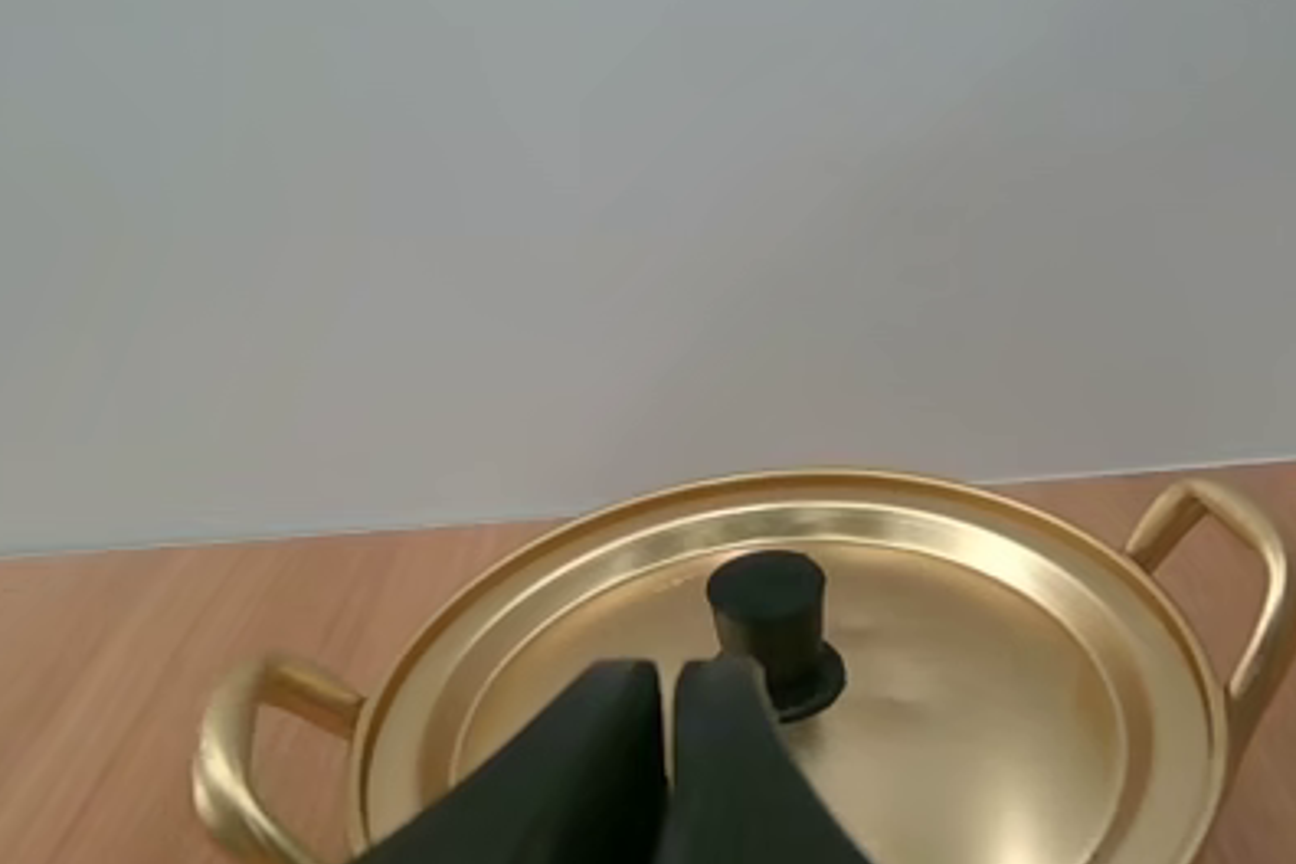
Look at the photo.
<question>Longest side of the small black knob at 770,623 — how long? Answer in a sentence.</question>
<answer>It comes to about 0.034 metres.</answer>
<question>I need the width of the small black knob at 770,623. Tell me briefly.</question>
<answer>Probably around 0.020 metres.</answer>
<question>camera to the small black knob at 770,623 distance pls
Tell me briefly.</question>
<answer>About 0.240 metres from the camera.</answer>
